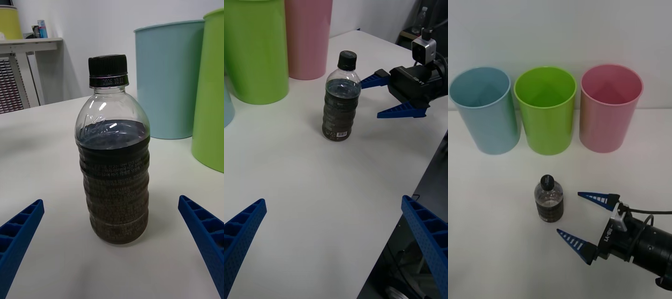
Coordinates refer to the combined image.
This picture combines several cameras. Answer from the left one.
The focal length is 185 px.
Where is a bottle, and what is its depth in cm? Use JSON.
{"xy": [114, 154], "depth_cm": 14.3}
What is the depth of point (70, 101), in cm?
84.1
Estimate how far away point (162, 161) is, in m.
0.335
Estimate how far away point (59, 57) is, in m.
1.424
